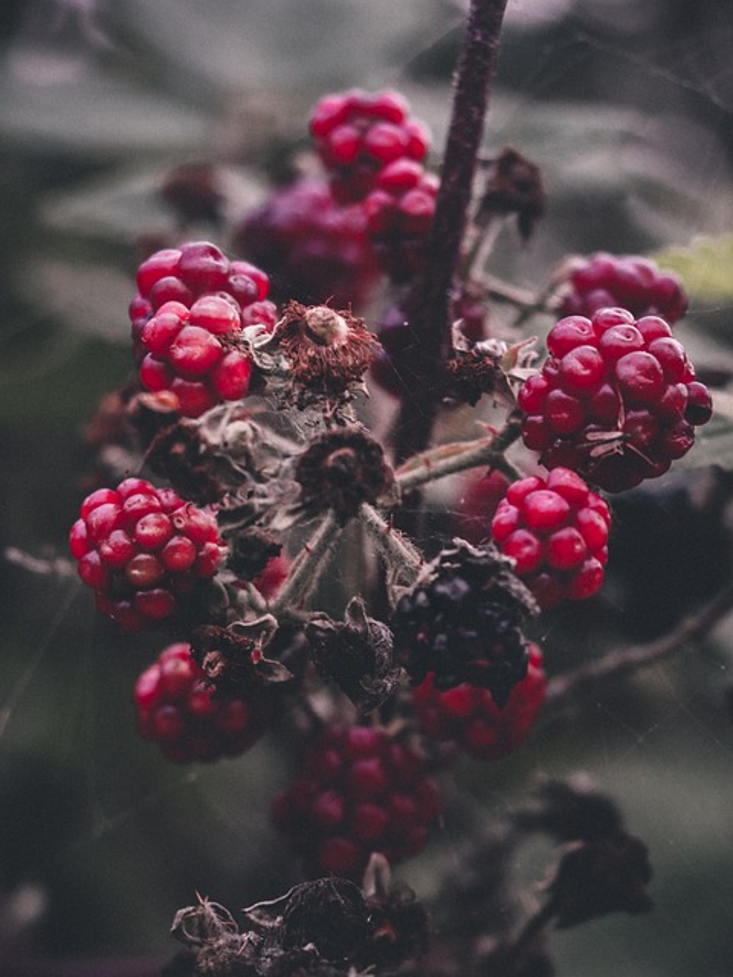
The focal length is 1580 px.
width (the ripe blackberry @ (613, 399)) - 0.016m
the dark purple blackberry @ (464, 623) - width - 0.012m
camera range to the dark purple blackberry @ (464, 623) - 0.136m
